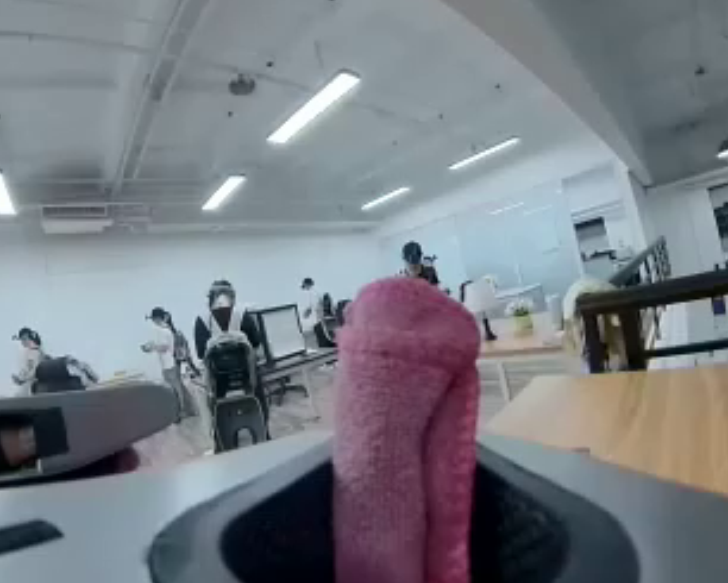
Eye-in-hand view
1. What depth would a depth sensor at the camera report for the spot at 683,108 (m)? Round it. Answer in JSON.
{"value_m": 4.1}
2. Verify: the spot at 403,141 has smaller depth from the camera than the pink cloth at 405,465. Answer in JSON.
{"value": false}
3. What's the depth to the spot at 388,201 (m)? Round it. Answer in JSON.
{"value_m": 6.6}
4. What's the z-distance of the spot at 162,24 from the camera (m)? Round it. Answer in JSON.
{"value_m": 2.2}
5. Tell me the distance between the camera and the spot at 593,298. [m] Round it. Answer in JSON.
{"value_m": 1.1}
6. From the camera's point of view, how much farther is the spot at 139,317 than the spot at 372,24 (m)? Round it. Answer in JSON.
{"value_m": 1.9}
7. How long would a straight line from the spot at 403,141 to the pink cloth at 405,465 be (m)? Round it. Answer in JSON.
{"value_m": 6.2}
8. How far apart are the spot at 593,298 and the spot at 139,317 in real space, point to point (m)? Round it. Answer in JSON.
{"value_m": 5.5}
